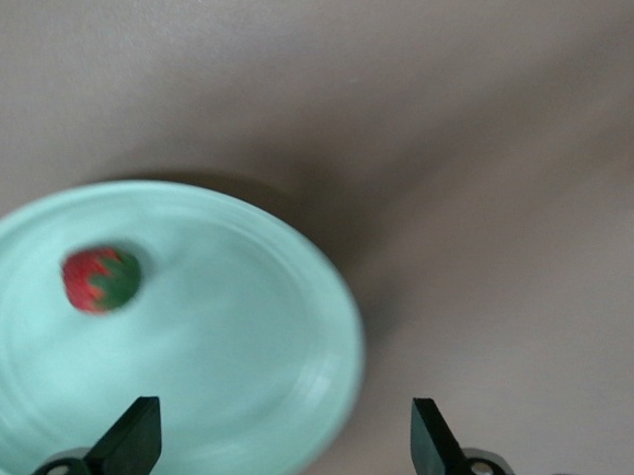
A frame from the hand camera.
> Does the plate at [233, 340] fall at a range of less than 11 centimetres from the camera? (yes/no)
No.
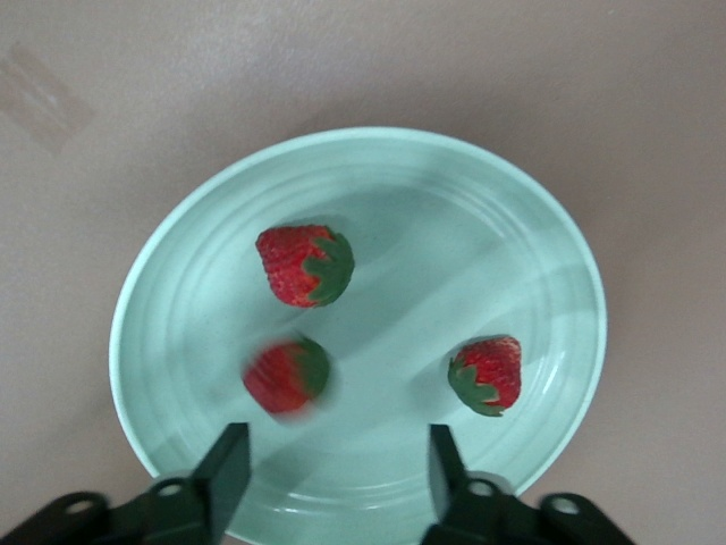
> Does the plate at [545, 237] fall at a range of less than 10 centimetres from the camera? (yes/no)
No.
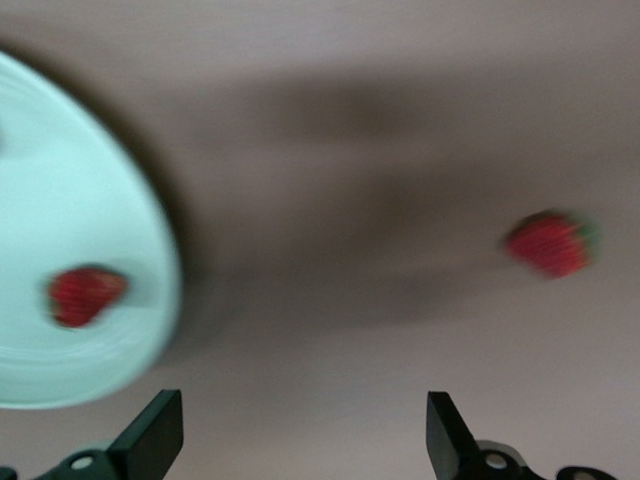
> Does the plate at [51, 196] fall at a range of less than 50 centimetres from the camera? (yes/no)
Yes.
